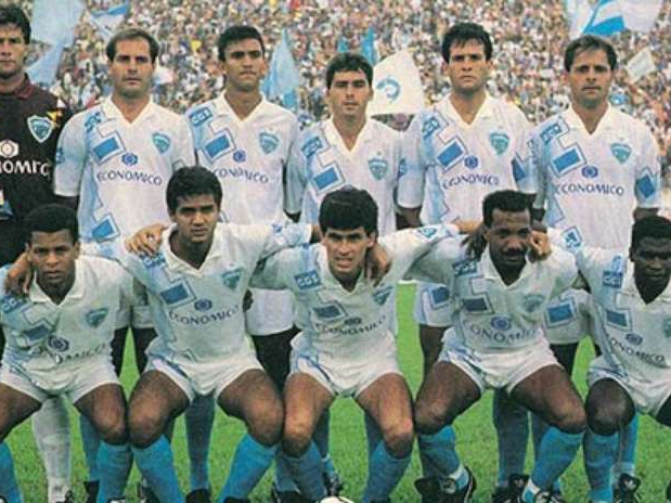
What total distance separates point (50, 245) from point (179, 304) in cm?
58

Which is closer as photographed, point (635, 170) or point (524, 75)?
point (635, 170)

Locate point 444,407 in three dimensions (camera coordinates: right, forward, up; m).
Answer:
(0.45, 4.90, -0.64)

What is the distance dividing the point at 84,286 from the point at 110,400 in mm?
470

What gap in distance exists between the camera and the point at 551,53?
25578mm

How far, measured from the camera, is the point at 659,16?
26.0m

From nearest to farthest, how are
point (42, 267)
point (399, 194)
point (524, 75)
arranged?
point (42, 267), point (399, 194), point (524, 75)

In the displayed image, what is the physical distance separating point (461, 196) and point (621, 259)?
0.78 meters

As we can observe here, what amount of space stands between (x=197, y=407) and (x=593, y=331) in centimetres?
178

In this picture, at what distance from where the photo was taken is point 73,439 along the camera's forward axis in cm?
708

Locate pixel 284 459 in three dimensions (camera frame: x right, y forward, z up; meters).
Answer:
(-0.22, 5.07, -0.88)

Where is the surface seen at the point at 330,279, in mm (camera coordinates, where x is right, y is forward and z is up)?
(-22, 4926, -114)

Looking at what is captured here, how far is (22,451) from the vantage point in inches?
261

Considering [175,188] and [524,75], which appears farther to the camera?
[524,75]

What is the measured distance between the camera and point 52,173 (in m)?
5.25

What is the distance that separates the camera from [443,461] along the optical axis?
4.95 metres

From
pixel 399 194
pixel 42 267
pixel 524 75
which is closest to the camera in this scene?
pixel 42 267

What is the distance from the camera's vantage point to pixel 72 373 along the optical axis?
16.0 feet

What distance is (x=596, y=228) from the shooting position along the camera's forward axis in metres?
5.36

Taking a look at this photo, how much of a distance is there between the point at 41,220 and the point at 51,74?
1104 cm

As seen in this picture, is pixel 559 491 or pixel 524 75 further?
pixel 524 75

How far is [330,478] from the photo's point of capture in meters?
5.40

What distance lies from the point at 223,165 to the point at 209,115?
0.83ft
